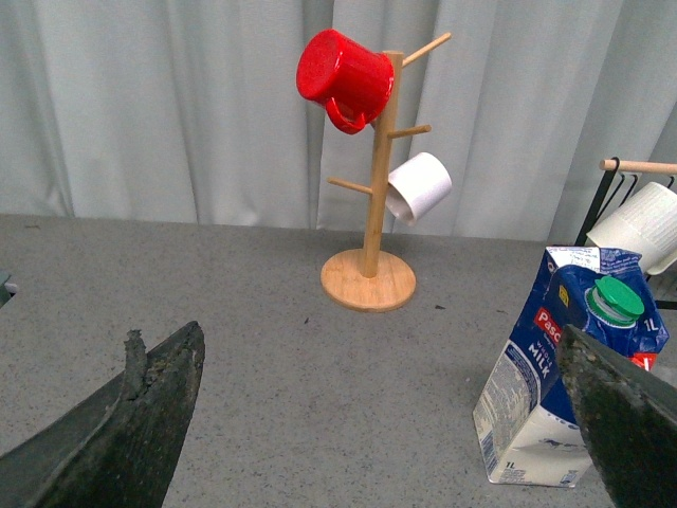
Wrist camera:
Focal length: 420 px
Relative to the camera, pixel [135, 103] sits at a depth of 58.3 cm.
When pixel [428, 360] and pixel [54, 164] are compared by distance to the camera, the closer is pixel [428, 360].
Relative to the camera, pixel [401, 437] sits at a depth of 38.8 cm.
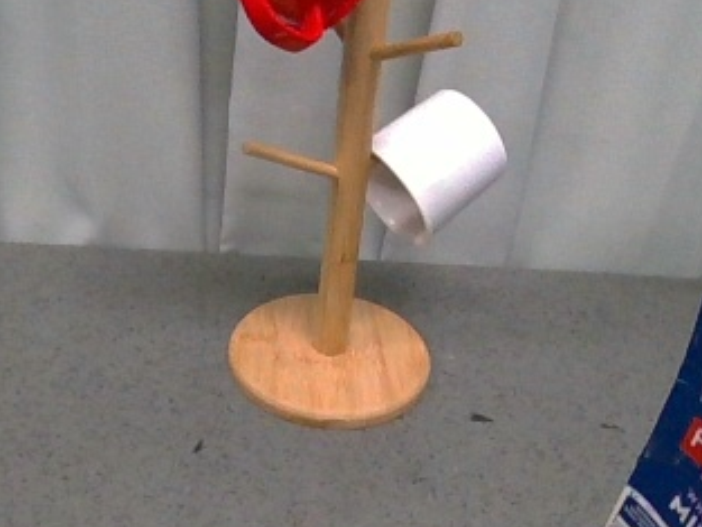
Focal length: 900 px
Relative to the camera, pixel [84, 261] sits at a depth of 65.2 cm.
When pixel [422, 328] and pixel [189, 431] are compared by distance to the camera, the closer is pixel [189, 431].
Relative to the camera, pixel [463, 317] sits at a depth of 64.8 cm.
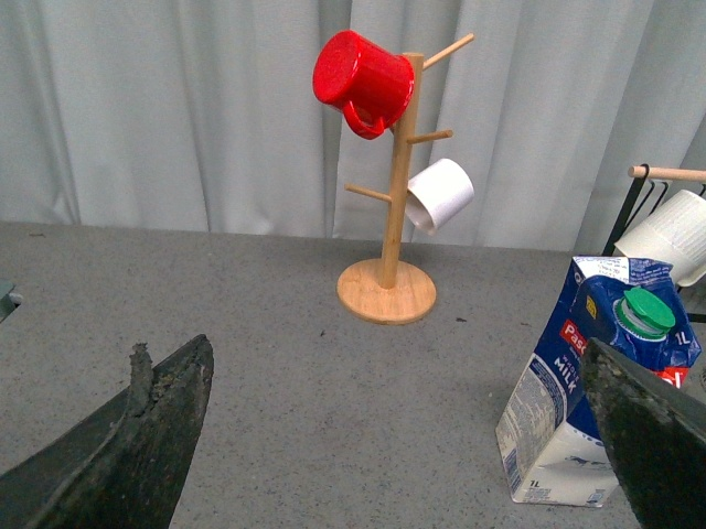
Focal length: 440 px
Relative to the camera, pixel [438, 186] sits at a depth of 49.5 cm.
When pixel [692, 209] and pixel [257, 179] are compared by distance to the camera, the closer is pixel [692, 209].
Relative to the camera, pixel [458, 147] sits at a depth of 59.8 cm.
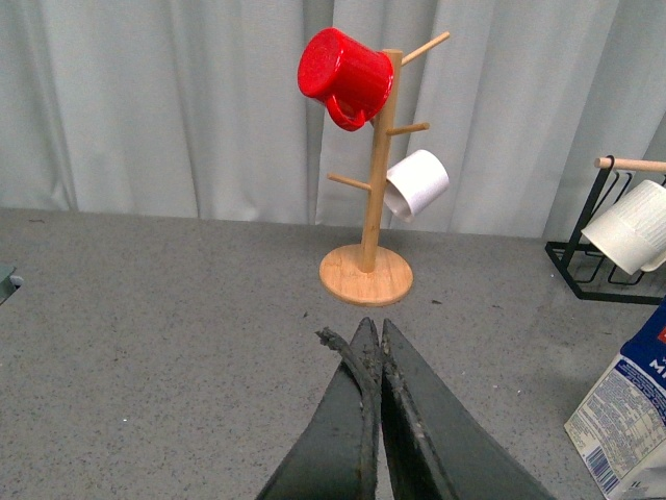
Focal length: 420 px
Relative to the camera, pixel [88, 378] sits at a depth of 41.2 cm.
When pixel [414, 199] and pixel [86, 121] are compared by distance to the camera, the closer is pixel [414, 199].
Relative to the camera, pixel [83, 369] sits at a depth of 42.0 cm.
